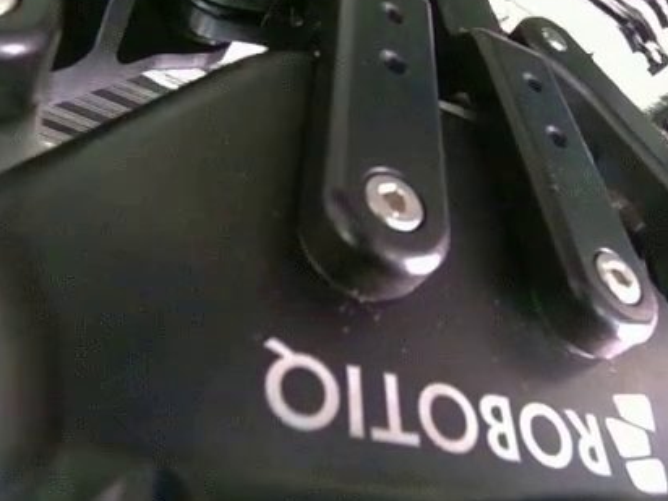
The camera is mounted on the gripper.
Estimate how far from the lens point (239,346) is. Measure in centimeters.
6.3cm
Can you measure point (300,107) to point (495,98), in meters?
0.033m
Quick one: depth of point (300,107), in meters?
0.087m
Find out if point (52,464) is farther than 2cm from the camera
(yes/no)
yes
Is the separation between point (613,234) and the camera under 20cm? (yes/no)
yes
